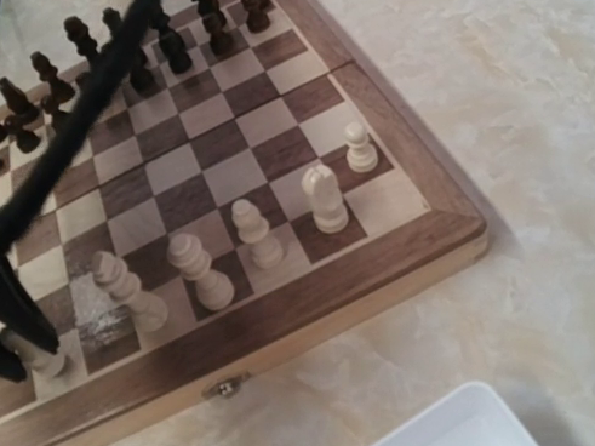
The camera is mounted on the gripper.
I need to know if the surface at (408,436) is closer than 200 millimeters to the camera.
No

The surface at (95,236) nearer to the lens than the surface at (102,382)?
No

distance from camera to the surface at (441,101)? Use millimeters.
367

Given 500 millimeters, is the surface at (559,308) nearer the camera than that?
Yes

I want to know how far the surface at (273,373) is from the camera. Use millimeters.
296

